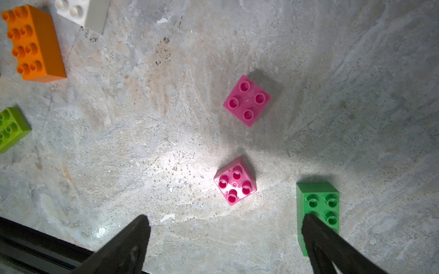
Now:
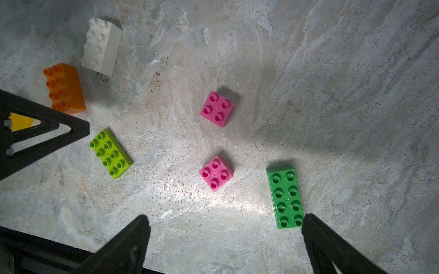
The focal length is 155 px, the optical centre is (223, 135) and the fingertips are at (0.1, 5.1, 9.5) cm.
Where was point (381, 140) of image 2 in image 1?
out of view
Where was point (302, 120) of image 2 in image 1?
[354, 130]
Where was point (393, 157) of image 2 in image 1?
out of view
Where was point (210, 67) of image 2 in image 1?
[242, 39]
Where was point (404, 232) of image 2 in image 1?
out of view
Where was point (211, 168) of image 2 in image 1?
[230, 177]
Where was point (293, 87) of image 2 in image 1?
[352, 84]
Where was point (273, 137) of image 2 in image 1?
[313, 146]
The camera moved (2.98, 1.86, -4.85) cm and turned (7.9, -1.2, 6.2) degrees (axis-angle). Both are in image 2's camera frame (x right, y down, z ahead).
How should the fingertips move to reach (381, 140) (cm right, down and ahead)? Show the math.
Match in image 1: out of view, so can't triangulate
Depth by eye: about 18.2 cm
Right of the camera = (x - centre x) * depth / focal length = (381 - 223) * 18.2 / 155 = 18.6 cm
Down from the camera = (y - centre y) * depth / focal length = (140 - 135) * 18.2 / 155 = 0.6 cm
From the fingertips = (right, down, depth) - fingertips = (18.6, 0.6, 18.2) - (0.1, 5.1, 9.5) = (18.5, -4.5, 8.7) cm
Between the fingers? no
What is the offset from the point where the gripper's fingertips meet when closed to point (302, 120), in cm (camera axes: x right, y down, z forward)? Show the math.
Match in image 1: (354, 130)
Lens distortion: small
Without the rotation = (354, 130) rotated by (-7.9, 1.2, -6.2) degrees = (359, 137)
Disparity in x = 359 - 302 = 57 px
Pixels from centre = 359 - 223 = 136 px
Depth = (focal length * move right - pixels from centre * move ahead) / disparity = (155 * 2.98 - 136 * (-4.85)) / 57 = (461.9 - (-659.6)) / 57 = 1121.5 / 57 = 19.7 cm
Right of the camera: about 10.1 cm
Down from the camera: about -1.7 cm
From the fingertips = (right, down, depth) - fingertips = (10.1, -1.7, 19.7) - (0.1, 5.1, 9.5) = (10.0, -6.8, 10.2) cm
Between the fingers? no
